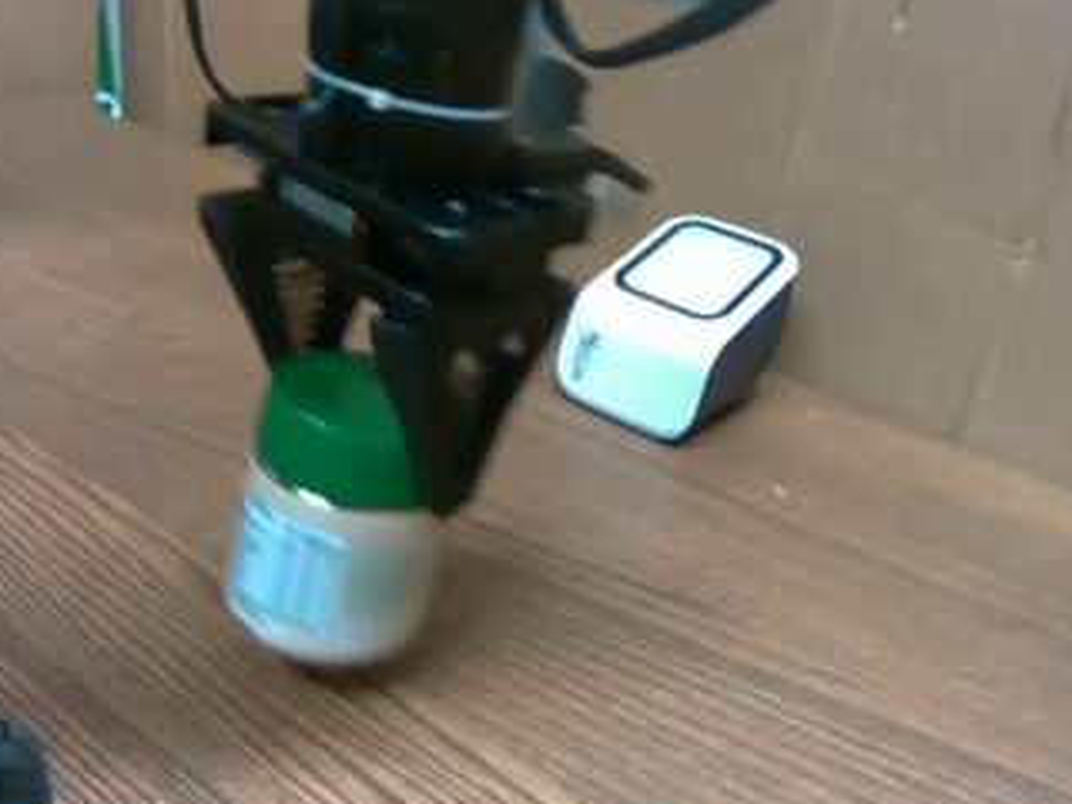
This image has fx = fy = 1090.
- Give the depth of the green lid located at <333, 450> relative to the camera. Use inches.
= 12.5
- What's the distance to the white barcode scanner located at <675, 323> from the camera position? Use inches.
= 22.3
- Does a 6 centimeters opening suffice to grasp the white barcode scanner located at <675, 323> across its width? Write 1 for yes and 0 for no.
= 0
